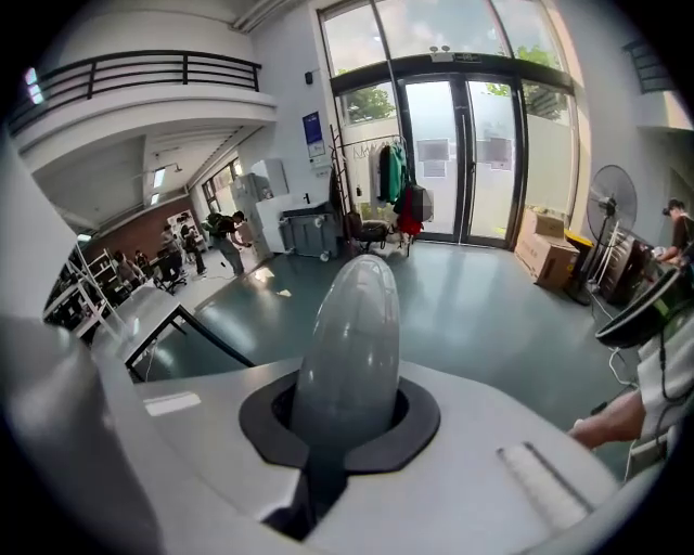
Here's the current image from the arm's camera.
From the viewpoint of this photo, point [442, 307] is 49.9 in away.
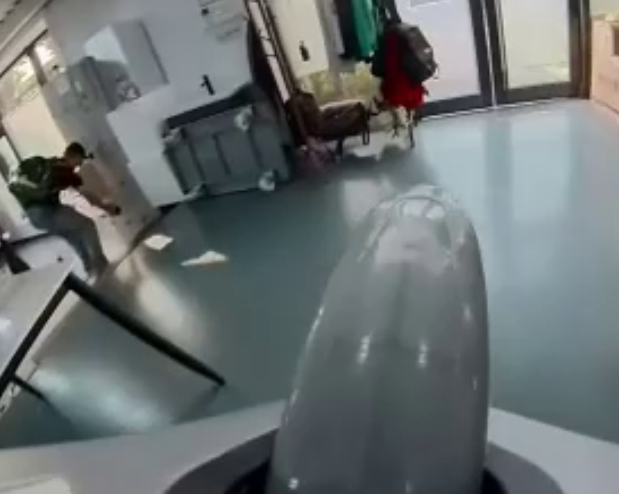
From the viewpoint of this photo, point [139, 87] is 107.9 in away.
